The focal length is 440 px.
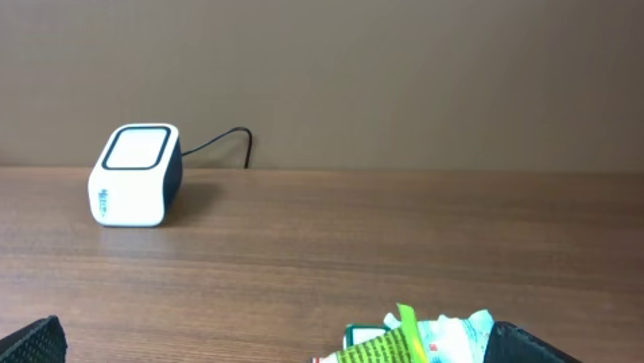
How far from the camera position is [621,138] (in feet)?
1.994

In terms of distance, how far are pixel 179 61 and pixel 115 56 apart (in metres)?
0.093

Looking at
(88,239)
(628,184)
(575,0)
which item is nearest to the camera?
(88,239)

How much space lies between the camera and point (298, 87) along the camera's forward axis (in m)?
0.589

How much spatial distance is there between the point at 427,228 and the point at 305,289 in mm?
169

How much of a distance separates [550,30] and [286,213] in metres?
0.383

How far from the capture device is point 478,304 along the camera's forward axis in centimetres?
38.3

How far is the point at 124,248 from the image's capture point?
0.446m

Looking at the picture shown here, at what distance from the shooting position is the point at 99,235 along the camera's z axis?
470mm

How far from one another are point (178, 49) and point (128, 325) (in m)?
0.372

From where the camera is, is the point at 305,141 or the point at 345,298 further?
the point at 305,141

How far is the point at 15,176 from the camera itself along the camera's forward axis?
2.013 feet

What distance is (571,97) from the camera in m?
0.586

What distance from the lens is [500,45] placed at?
558 millimetres

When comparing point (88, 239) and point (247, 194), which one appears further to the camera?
point (247, 194)

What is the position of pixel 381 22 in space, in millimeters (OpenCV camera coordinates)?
(72, -196, 548)

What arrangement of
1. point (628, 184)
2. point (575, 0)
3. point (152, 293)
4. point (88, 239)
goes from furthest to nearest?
point (628, 184) → point (575, 0) → point (88, 239) → point (152, 293)

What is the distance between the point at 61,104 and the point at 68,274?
0.324 meters

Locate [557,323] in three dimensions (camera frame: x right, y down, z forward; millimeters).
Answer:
(185, 112, 367)

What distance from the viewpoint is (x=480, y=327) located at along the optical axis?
0.318 meters

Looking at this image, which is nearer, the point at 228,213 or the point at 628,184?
the point at 228,213

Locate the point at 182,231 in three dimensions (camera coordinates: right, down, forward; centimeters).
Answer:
(-15.7, 5.6, 47.8)

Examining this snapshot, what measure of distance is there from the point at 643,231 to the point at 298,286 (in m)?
0.372
